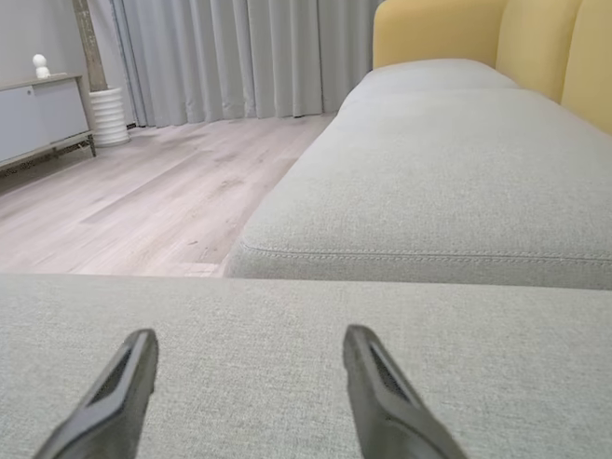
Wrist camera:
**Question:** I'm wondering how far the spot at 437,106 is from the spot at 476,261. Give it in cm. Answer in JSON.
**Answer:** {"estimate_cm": 67.9}

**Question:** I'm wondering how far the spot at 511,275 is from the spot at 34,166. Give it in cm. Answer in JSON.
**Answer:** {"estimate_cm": 305.0}

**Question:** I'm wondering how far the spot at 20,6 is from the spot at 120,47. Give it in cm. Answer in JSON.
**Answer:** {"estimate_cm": 94.6}

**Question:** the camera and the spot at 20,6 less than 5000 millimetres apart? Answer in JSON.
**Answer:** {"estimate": true}

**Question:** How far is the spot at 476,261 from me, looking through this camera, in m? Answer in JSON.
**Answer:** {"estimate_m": 0.479}

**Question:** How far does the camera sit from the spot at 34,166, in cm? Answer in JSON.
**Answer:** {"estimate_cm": 280.4}

